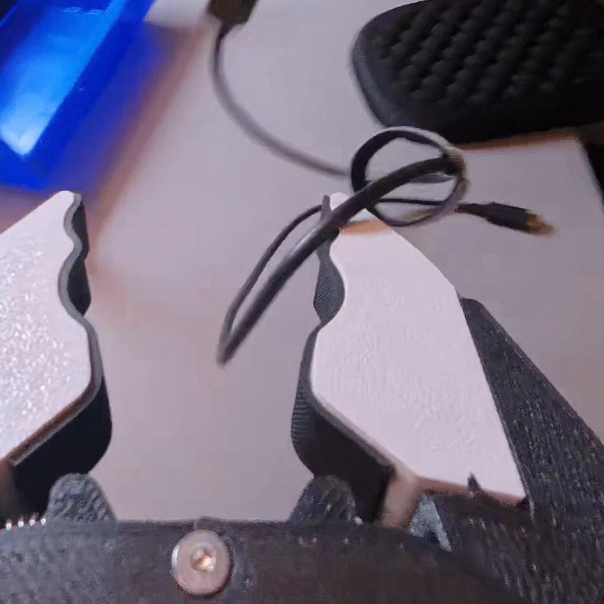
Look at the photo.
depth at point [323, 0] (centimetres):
38.6
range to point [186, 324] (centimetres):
27.9
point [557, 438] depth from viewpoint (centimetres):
7.8
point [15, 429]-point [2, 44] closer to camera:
point [15, 429]
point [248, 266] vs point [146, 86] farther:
point [146, 86]
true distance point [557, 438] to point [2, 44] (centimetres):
46.6
